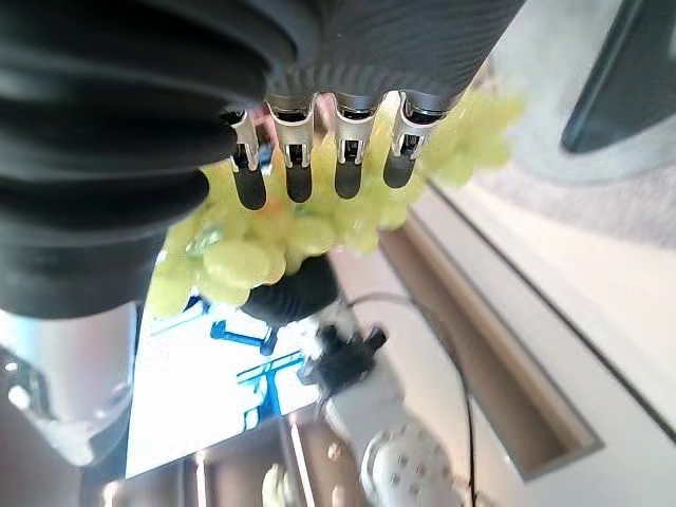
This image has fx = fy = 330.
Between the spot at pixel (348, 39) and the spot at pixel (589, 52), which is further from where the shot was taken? spot at pixel (589, 52)
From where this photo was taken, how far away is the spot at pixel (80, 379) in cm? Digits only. 7.7
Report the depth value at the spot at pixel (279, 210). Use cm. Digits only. 17.3
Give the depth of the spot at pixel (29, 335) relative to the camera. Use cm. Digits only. 6.2
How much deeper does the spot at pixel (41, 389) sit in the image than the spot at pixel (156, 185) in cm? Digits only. 2.2
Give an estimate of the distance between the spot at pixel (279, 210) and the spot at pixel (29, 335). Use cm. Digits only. 12.3
